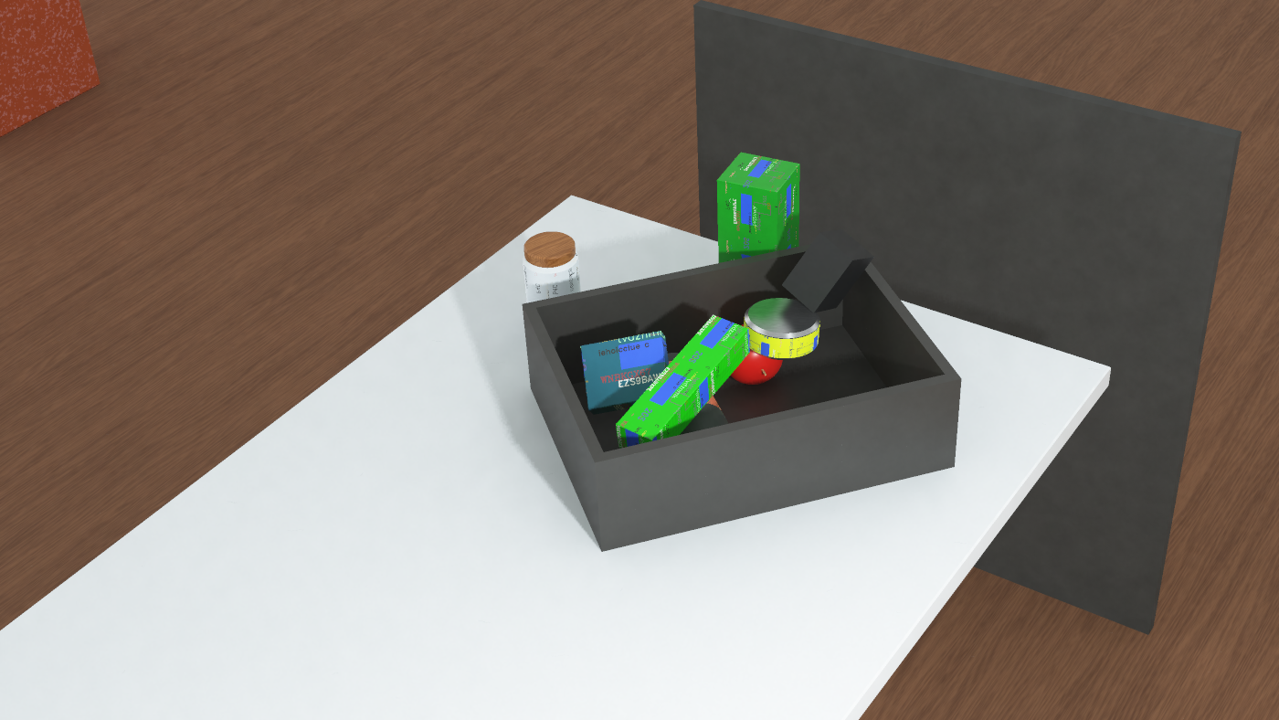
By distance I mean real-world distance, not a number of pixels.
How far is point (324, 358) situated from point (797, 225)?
1.486m

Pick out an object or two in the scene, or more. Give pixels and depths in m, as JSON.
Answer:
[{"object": "box", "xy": [622, 370], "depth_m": 1.924}]

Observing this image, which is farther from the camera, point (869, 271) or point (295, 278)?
point (295, 278)

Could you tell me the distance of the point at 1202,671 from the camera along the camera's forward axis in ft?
8.593

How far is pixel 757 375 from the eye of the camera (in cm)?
201.1

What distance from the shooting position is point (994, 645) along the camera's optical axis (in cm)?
268.0

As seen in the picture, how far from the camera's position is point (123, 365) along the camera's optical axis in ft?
11.070

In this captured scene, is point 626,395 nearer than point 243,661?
No

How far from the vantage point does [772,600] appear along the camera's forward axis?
176.0 centimetres

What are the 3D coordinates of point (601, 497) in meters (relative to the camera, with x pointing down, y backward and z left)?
(0.140, -1.787, 0.038)

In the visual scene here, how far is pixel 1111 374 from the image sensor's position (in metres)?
2.470

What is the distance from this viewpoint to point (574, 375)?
6.743 ft

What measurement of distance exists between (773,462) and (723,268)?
0.974 ft

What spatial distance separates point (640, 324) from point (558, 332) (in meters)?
0.099

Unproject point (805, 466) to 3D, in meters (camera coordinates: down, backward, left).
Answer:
(0.112, -1.847, -0.174)

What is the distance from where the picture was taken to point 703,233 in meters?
2.781

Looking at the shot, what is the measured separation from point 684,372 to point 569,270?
27.9 cm

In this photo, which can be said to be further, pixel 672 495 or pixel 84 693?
pixel 672 495
